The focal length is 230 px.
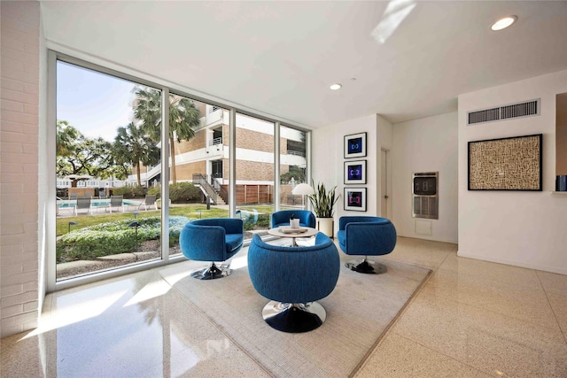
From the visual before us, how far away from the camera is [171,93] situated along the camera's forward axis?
150 inches

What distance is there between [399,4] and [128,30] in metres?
2.68

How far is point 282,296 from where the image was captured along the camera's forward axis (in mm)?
1957

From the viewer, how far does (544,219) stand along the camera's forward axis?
3.44m

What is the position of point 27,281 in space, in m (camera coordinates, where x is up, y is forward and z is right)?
(-0.81, 2.04, -2.22)

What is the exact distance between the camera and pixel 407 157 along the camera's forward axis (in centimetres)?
576

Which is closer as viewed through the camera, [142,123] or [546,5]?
[546,5]

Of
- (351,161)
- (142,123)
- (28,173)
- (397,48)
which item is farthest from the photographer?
(351,161)

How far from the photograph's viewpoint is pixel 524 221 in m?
3.59

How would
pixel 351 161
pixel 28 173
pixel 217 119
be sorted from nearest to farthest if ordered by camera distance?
pixel 28 173
pixel 217 119
pixel 351 161

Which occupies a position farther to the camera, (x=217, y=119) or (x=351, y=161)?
(x=351, y=161)

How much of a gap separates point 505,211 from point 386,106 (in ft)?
8.77

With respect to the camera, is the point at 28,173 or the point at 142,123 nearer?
the point at 28,173

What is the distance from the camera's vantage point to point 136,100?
138 inches

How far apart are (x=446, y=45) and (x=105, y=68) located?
4298 millimetres

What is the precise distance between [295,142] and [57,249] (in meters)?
4.94

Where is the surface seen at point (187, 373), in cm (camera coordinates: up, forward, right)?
(-124, 158, -65)

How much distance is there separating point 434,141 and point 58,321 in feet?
22.2

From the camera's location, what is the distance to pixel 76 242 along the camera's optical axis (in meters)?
3.02

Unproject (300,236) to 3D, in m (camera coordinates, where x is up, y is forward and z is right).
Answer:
(-0.62, 3.06, 0.23)

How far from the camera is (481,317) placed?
2.23m

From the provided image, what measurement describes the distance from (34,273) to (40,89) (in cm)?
168

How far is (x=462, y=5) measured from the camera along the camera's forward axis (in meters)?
2.10
